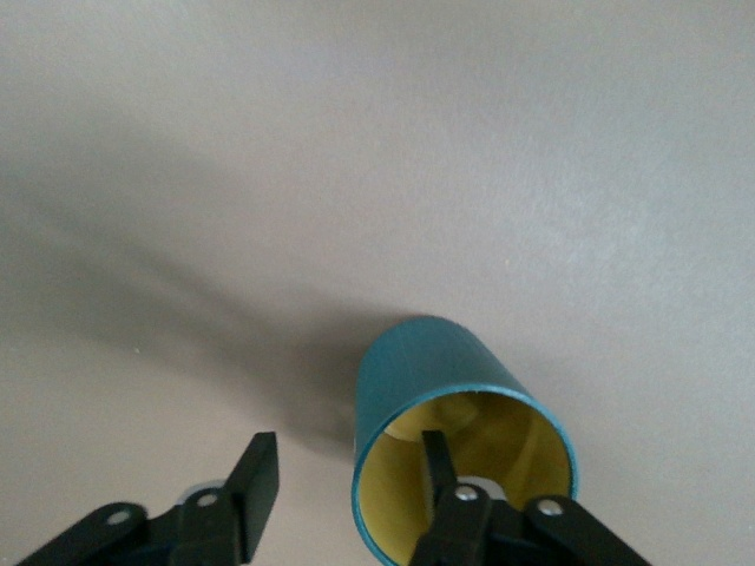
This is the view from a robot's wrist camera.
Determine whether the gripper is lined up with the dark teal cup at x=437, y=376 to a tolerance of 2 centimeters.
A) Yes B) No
B) No
